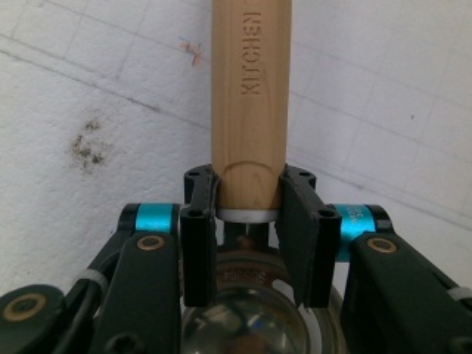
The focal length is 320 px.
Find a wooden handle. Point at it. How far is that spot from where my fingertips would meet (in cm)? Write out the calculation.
Where the fingertips would meet: at (242, 198), depth ~ 11.4 cm
Wooden handle: at (251, 37), depth ~ 8.4 cm
Ahead = object depth - fingertip depth = 8.4 - 11.4 = -3.0 cm
Right of the fingertips ~ 0.0 cm
Down from the fingertips ~ -4.4 cm
Straight-line distance = sqrt(ahead**2 + right**2 + down**2) = sqrt((-3.0)**2 + 0.0**2 + (-4.4)**2) = 5.3 cm
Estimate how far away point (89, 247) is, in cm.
12.4
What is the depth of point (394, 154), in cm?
12.3
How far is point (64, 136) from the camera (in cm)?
12.6
